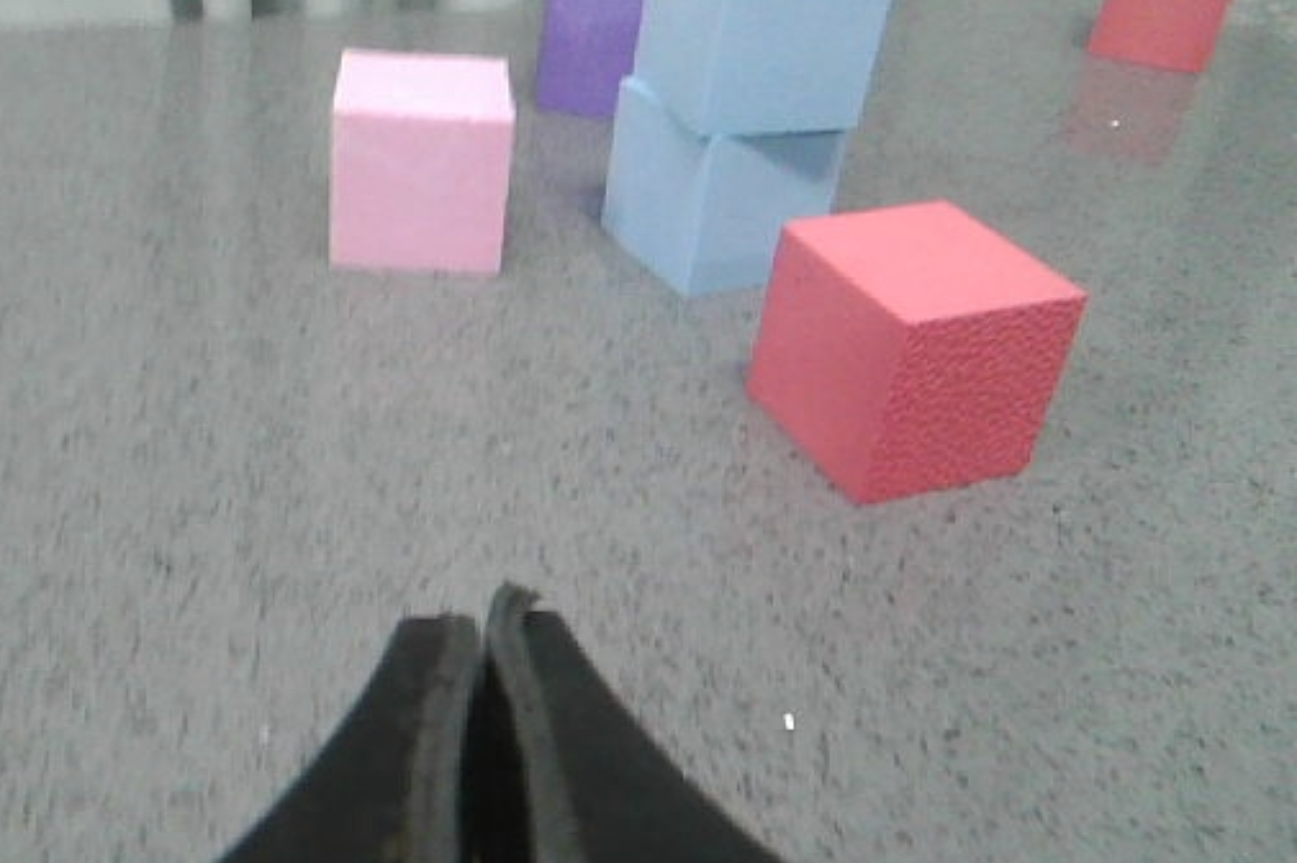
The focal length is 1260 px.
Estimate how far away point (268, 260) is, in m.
0.460
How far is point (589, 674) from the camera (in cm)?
10.5
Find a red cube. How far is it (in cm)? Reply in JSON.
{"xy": [913, 348], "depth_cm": 33.1}
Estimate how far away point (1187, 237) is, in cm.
52.5
